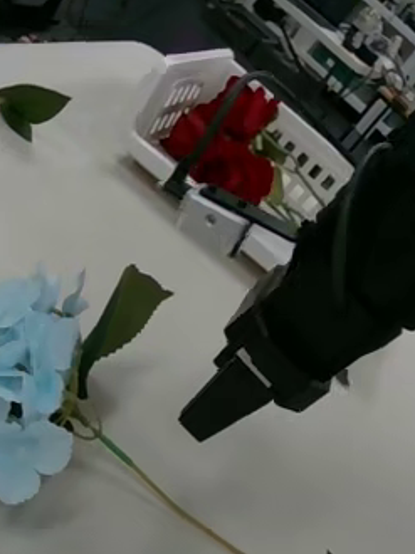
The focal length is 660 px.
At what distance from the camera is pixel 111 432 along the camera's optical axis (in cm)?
45.3

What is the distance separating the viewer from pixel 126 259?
629 mm

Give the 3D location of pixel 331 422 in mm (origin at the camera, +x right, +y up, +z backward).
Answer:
(121, -142, -634)

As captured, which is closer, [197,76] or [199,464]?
[199,464]

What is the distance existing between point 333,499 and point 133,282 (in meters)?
0.26

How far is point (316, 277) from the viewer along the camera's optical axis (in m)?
0.34

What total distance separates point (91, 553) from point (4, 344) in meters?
0.13

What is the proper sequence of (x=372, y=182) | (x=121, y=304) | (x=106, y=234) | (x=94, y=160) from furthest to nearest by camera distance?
(x=94, y=160) → (x=106, y=234) → (x=121, y=304) → (x=372, y=182)

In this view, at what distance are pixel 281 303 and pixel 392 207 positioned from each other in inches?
3.03

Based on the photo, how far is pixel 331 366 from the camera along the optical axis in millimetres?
353

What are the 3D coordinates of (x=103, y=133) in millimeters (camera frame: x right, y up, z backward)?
(-124, 171, -798)

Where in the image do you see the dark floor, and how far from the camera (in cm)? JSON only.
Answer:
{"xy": [116, 0], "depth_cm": 375.6}

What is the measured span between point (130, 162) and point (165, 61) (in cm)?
12.0

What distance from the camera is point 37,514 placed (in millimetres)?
371

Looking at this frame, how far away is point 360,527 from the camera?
1.769ft

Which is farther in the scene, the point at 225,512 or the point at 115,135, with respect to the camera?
the point at 115,135

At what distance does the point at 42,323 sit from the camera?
0.38 meters

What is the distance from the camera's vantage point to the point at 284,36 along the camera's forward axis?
15.989ft
